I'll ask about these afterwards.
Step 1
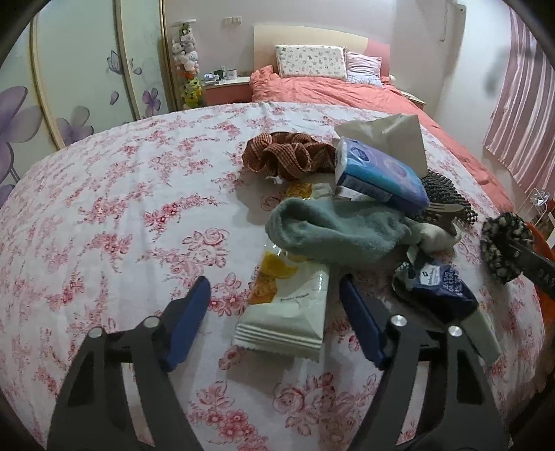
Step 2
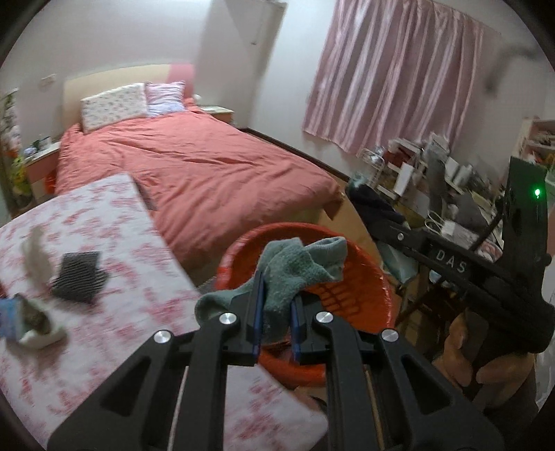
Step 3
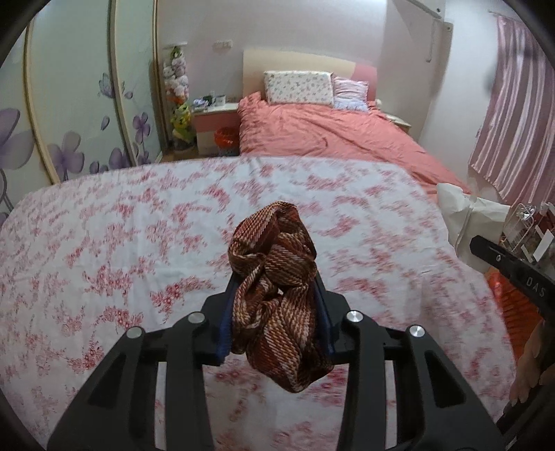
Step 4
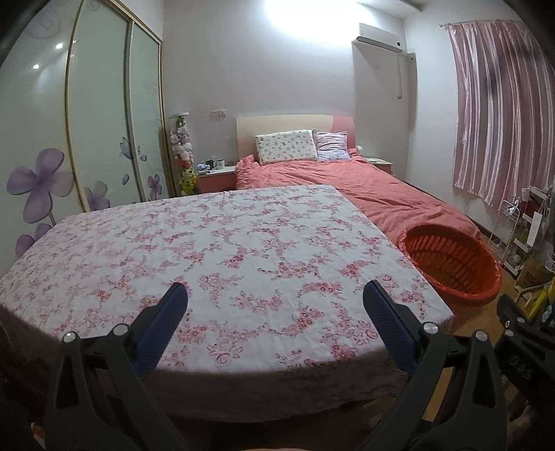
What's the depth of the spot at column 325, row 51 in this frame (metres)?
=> 1.988 m
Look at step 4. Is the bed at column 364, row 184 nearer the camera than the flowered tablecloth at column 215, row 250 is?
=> no
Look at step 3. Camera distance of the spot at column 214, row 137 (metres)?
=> 1.707 m
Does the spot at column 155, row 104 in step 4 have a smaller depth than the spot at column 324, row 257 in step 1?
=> no
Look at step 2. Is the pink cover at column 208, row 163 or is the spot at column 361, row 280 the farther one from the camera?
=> the pink cover at column 208, row 163
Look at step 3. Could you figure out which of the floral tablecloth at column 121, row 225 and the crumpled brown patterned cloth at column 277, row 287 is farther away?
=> the floral tablecloth
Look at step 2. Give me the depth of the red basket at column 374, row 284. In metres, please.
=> 0.324 m
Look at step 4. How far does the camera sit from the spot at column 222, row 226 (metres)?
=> 0.461 m
